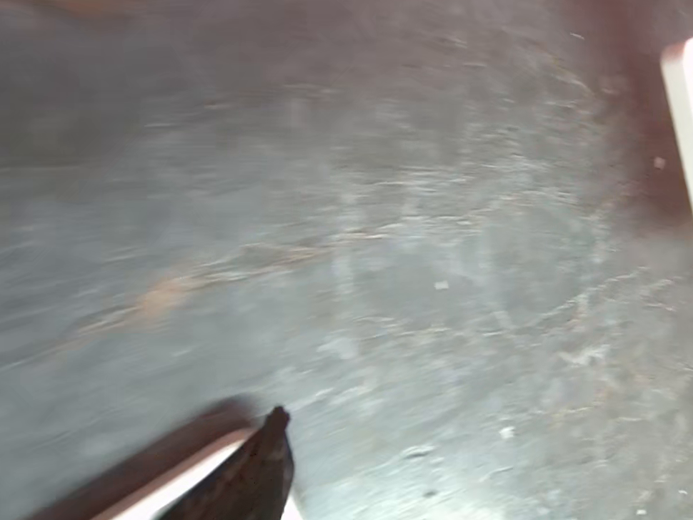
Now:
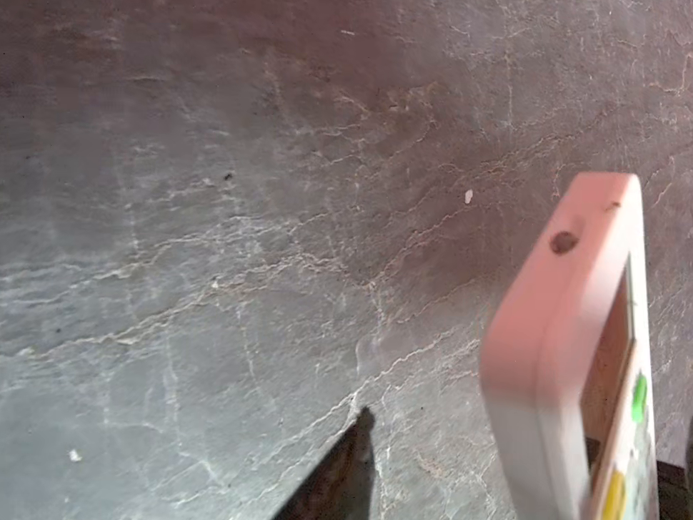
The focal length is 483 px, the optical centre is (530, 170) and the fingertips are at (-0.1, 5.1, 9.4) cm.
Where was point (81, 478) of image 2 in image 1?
[444, 300]
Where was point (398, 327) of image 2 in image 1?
[610, 253]
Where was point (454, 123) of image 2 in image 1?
[646, 104]
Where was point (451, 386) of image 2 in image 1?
[648, 311]
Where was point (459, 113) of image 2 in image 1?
[651, 96]
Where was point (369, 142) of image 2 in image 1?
[590, 114]
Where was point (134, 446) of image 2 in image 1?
[467, 289]
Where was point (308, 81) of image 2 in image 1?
[553, 68]
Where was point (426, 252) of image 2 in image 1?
[629, 201]
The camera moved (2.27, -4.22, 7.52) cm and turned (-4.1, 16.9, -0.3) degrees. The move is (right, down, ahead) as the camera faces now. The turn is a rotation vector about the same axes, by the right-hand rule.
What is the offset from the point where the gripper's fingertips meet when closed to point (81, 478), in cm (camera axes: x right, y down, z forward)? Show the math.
In image 1: (444, 300)
Lens distortion: small
Corrected for the turn = (444, 300) rotated by (4.1, -16.9, 0.3) degrees = (286, 274)
Disparity in x = 286 - 81 = 205 px
Pixels from centre = 286 - 530 = -244 px
Depth = (focal length * move right - pixels from centre * move ahead) / disparity = (483 * 2.27 - (-244) * 7.52) / 205 = (1096.41 - (-1834.88)) / 205 = 2931.29 / 205 = 14.3 cm
Right of the camera ~ -13.3 cm
Down from the camera ~ 8.6 cm
From the fingertips = (right, down, depth) - fingertips = (-13.3, 8.6, 14.3) - (-0.1, 5.1, 9.4) = (-13.2, 3.5, 4.9) cm
Between the fingers? no
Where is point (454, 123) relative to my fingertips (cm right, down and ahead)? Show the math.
In image 1: (646, 104)
Lens distortion: small
Corrected for the turn = (646, 104) rotated by (4.1, -16.9, 0.3) degrees = (502, 71)
Disparity in y = 71 - 123 = -52 px
Pixels from centre = 71 - 170 = -99 px
Depth = (focal length * move down - pixels from centre * move ahead) / disparity = (483 * (-4.22) - (-99) * 7.52) / (-52) = (-2038.26 - (-744.48)) / (-52) = -1293.78 / (-52) = 24.9 cm
Right of the camera = (x - centre x) * depth / focal length = (454 - 530) * 24.9 / 483 = -3.9 cm
Down from the camera = (y - centre y) * depth / focal length = (123 - 170) * 24.9 / 483 = -2.4 cm
From the fingertips = (right, down, depth) - fingertips = (-3.9, -2.4, 24.9) - (-0.1, 5.1, 9.4) = (-3.8, -7.5, 15.5) cm
Between the fingers? no
